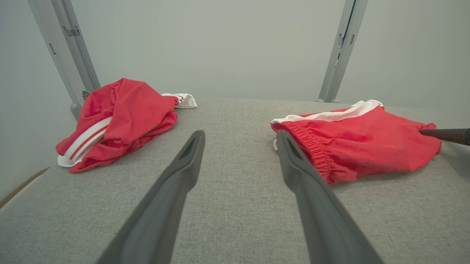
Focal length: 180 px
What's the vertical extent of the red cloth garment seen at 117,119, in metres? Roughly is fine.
0.07 meters
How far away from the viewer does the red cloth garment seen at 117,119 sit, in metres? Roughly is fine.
0.26 meters
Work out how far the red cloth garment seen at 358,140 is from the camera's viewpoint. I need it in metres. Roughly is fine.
0.23 meters
